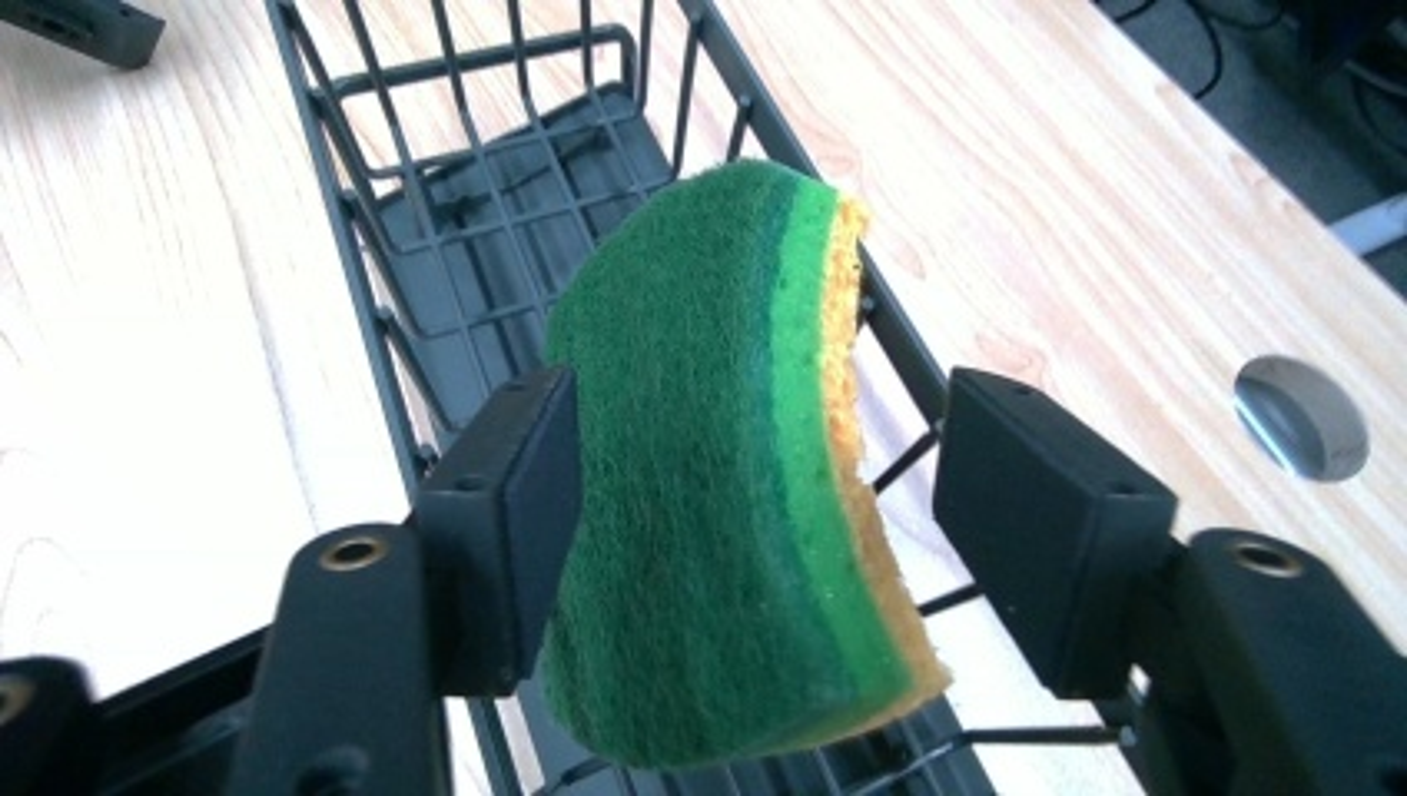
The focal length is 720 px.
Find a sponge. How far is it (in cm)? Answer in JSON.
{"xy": [735, 648], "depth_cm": 10.5}
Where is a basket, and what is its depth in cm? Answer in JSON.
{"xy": [509, 190], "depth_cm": 22.6}
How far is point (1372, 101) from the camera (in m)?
1.354
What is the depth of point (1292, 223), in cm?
30.0
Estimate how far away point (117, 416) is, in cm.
20.8
